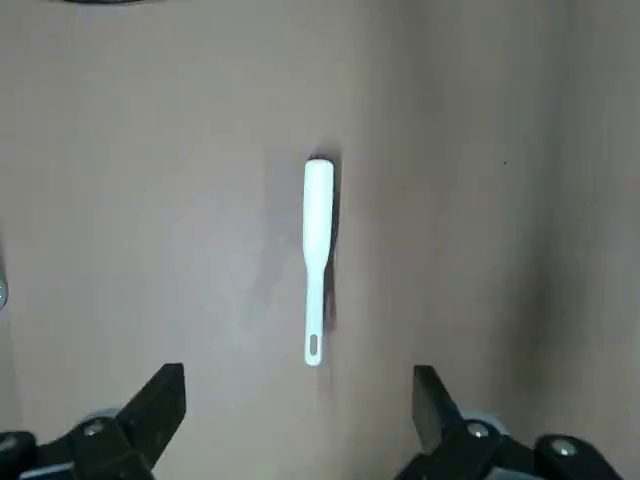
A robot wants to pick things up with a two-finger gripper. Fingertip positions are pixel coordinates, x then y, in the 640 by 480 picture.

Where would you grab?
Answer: [[298, 256], [335, 257]]

